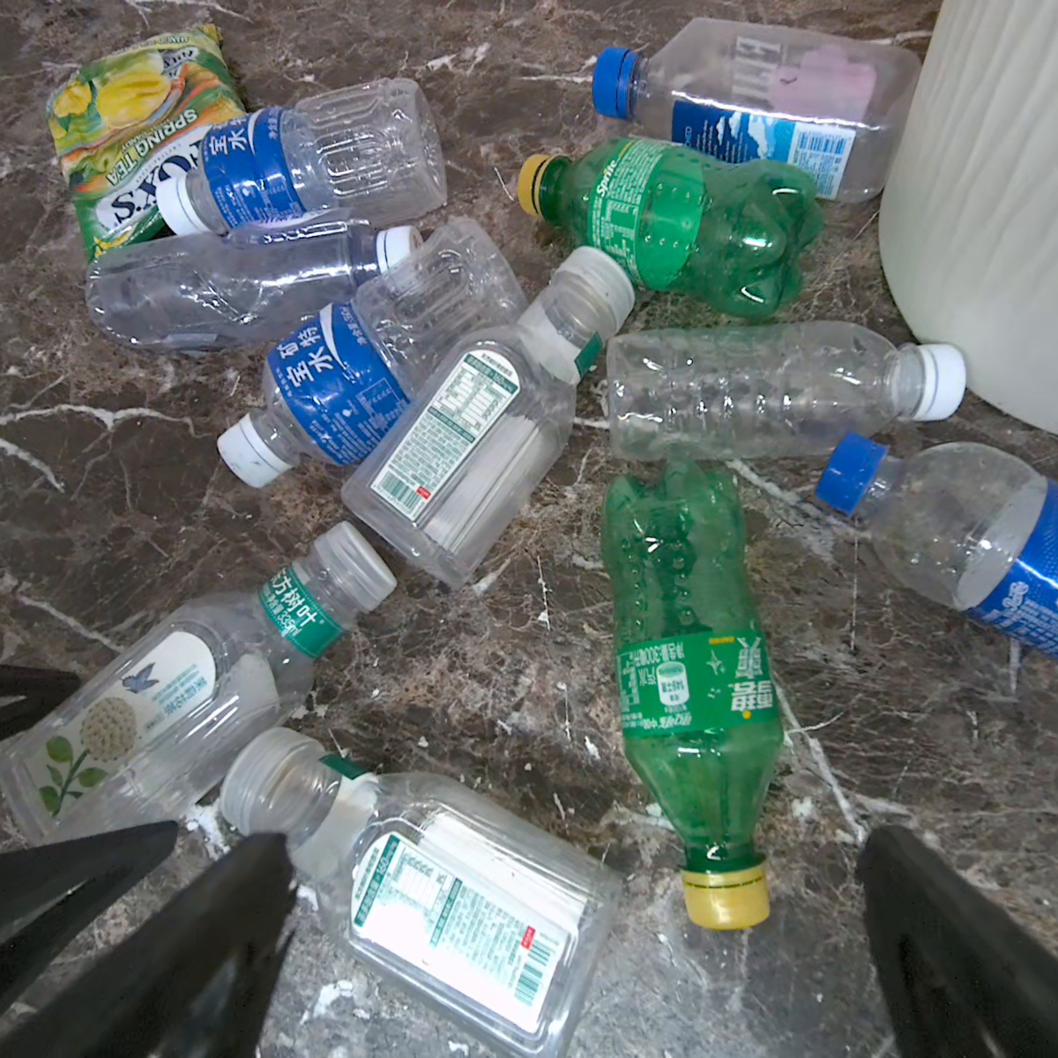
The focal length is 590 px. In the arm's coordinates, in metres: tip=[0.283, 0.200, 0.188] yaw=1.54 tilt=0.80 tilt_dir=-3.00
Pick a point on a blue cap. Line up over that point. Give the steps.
Blue cap: pixel (855, 460)
Where the gripper would land: (640, 780)
Error right in the image: about 0.095 m
Error up in the image: about 0.119 m
Image right, in the arm's axes = (cos(yaw), sin(yaw)) = (cos(1.54), sin(1.54)) = (0.031, 1.000)
Image up, in the arm's axes = (-sin(yaw), cos(yaw)) = (-1.000, 0.031)
Move = error right * image right + error up * image up = 0.095 * (0.031, 1.000) + 0.119 * (-1.000, 0.031) = (-0.116, 0.099) m
New position = tip + move = (0.283, 0.200) + (-0.116, 0.099) = (0.167, 0.299) m
Length of the move = sqrt((-0.116)^2 + 0.099^2) = 0.153 m
Lined up before the move (within 0.02 m)? 0.153 >= 0.02, so no
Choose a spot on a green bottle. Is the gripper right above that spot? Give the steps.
Green bottle: pixel (696, 696)
Where the gripper would land: (640, 780)
Error right in the image: about 0.025 m
Error up in the image: about 0.030 m
Image right, in the arm's axes = (cos(yaw), sin(yaw)) = (cos(1.54), sin(1.54)) = (0.031, 1.000)
Image up, in the arm's axes = (-sin(yaw), cos(yaw)) = (-1.000, 0.031)
Move = error right * image right + error up * image up = 0.025 * (0.031, 1.000) + 0.030 * (-1.000, 0.031) = (-0.029, 0.026) m
New position = tip + move = (0.283, 0.200) + (-0.029, 0.026) = (0.254, 0.226) m
Length of the move = sqrt((-0.029)^2 + 0.026^2) = 0.039 m
Lined up (within 0.02 m)? 0.039 >= 0.02, so no
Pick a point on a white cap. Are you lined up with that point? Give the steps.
White cap: pixel (256, 465)
Where the gripper would land: (640, 780)
Error right in the image: about -0.179 m
Error up in the image: about 0.136 m
Image right, in the arm's axes = (cos(yaw), sin(yaw)) = (cos(1.54), sin(1.54)) = (0.031, 1.000)
Image up, in the arm's axes = (-sin(yaw), cos(yaw)) = (-1.000, 0.031)
Move = error right * image right + error up * image up = -0.179 * (0.031, 1.000) + 0.136 * (-1.000, 0.031) = (-0.142, -0.175) m
New position = tip + move = (0.283, 0.200) + (-0.142, -0.175) = (0.141, 0.025) m
Length of the move = sqrt((-0.142)^2 + (-0.175)^2) = 0.225 m
Lined up (within 0.02 m)? 0.225 >= 0.02, so no
